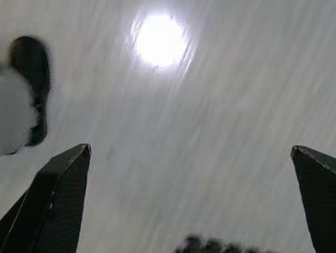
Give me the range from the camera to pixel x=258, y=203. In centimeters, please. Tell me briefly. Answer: Pixel x=258, y=203 is at a depth of 72.1 cm.
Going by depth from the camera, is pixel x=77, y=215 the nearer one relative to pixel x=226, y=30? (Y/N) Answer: Y
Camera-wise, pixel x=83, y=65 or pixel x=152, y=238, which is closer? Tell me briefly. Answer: Looking at pixel x=83, y=65 and pixel x=152, y=238, what sits nearer the lens is pixel x=83, y=65.
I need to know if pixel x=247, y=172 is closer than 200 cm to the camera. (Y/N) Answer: Y
